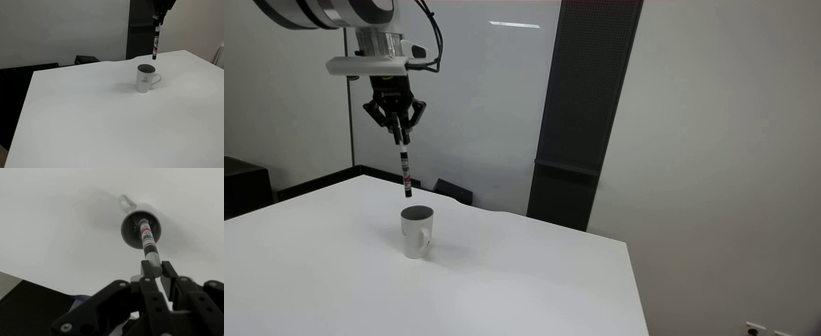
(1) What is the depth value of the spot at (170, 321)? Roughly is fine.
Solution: approx. 8 centimeters
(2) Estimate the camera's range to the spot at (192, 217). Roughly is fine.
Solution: approx. 44 centimeters
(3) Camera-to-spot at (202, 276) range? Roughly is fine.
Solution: approx. 51 centimeters
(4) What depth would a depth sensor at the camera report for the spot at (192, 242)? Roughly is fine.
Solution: approx. 47 centimeters
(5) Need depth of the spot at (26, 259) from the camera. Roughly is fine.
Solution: approx. 61 centimeters
